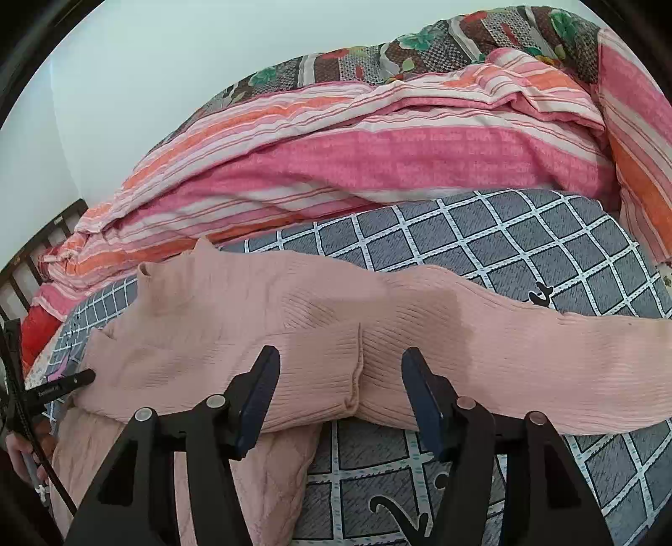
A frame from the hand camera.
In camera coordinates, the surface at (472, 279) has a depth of 180 mm.
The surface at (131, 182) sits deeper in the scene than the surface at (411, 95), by 114 mm.
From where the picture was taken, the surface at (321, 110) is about 254 mm away.
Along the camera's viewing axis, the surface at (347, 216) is 264 mm out.
